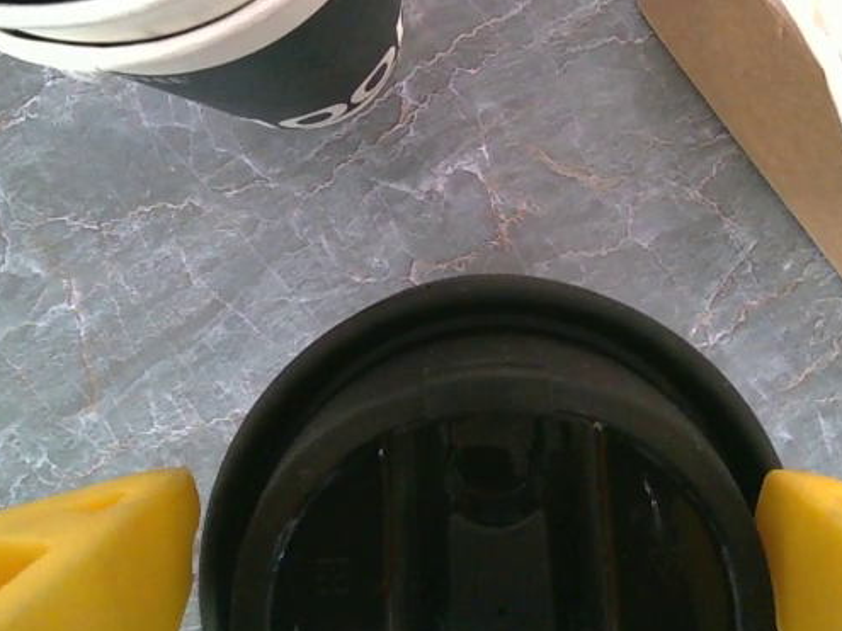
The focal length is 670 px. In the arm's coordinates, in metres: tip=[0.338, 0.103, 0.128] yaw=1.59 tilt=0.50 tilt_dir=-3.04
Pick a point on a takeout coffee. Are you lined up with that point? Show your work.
Takeout coffee: at (489, 414)
Going straight down, the gripper lands at: (480, 503)
Gap right in the picture ≈ 0.001 m
Gap up in the picture ≈ 0.015 m
Picture right, in the arm's axes = (cos(yaw), sin(yaw)) = (cos(1.59), sin(1.59)) = (-0.019, 1.000)
Picture up, in the arm's axes = (-sin(yaw), cos(yaw)) = (-1.000, -0.019)
Move = gap right * picture right + gap up * picture up = 0.001 * (-0.019, 1.000) + 0.015 * (-1.000, -0.019) = (-0.015, 0.001) m
New position = tip + move = (0.338, 0.103) + (-0.015, 0.001) = (0.323, 0.104) m
Distance to move = sqrt((-0.015)^2 + 0.001^2) = 0.015 m
Lined up (within 0.02 m)? 0.015 < 0.02, so yes
